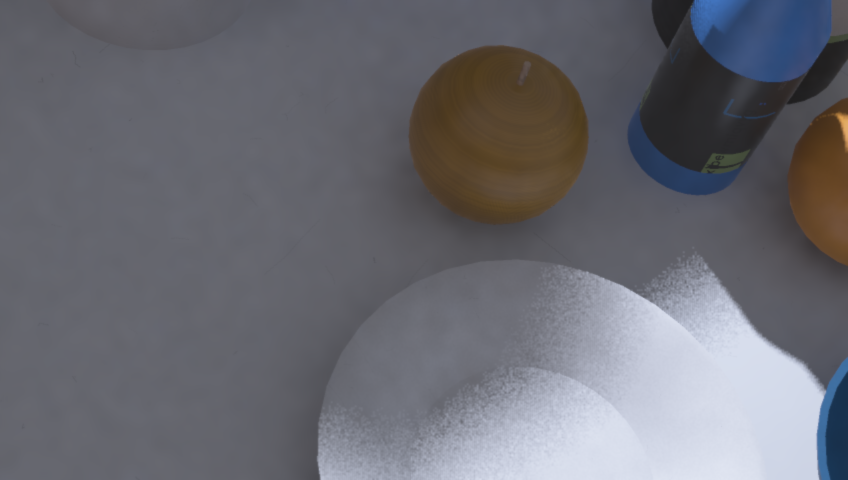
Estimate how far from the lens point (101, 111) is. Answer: 51.0 cm
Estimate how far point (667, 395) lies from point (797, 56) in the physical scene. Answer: 12.6 cm
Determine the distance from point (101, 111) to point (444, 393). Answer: 16.6 cm
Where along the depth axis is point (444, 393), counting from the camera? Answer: 47.1 cm
